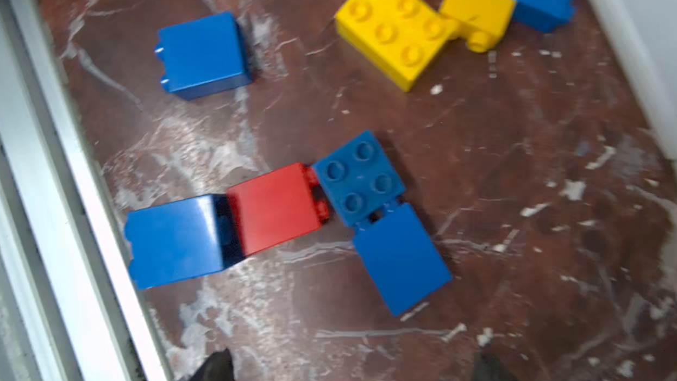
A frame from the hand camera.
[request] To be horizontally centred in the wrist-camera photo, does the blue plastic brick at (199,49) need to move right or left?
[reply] Right
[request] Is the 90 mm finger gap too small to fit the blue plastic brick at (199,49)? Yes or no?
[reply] No
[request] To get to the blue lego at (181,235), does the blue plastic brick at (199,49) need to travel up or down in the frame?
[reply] Down
